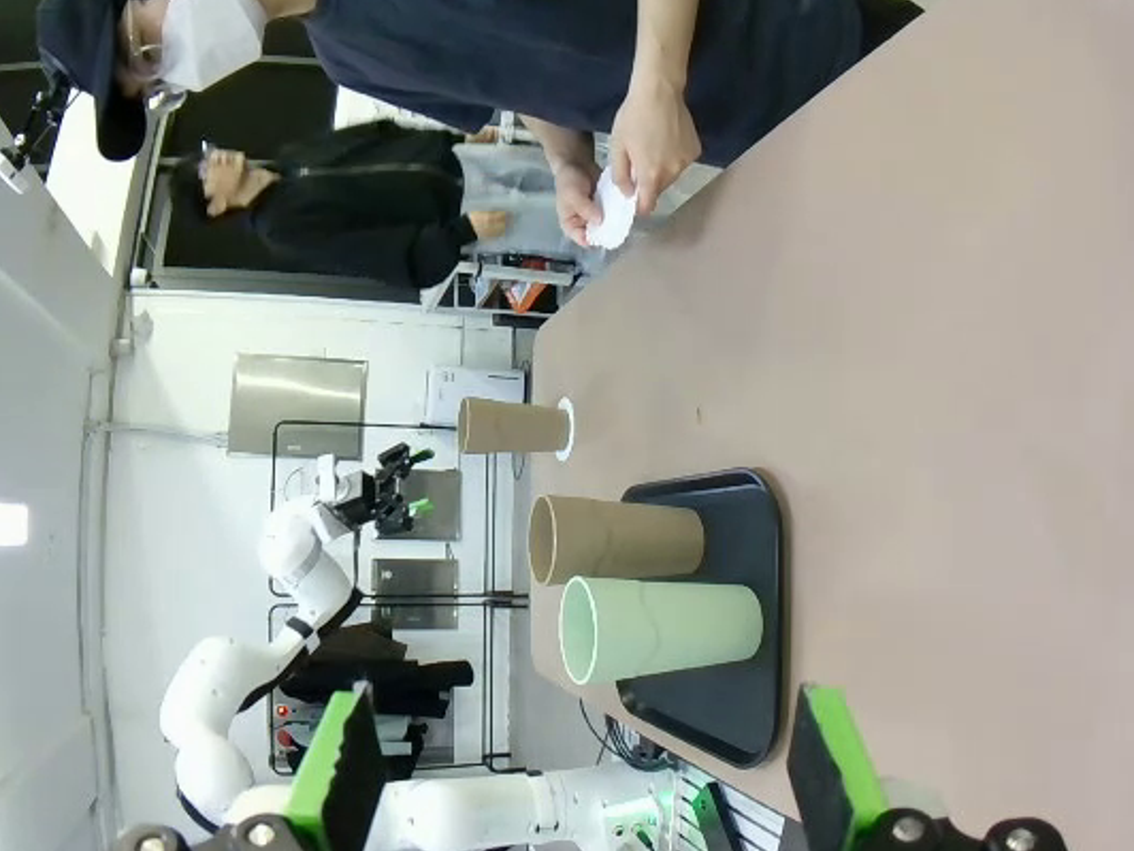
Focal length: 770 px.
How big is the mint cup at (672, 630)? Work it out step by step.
Real size ~ 17.3 cm
Opposite edges: (561, 630), (762, 630)
Size in pixels = 762 - 561 = 201 px
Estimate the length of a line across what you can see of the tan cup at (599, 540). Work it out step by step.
Real size ~ 17.0 cm
Opposite edges: (529, 540), (702, 540)
Size in pixels = 702 - 529 = 173 px
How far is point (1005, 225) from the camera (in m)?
0.382
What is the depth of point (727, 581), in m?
0.689
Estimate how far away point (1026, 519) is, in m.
0.376
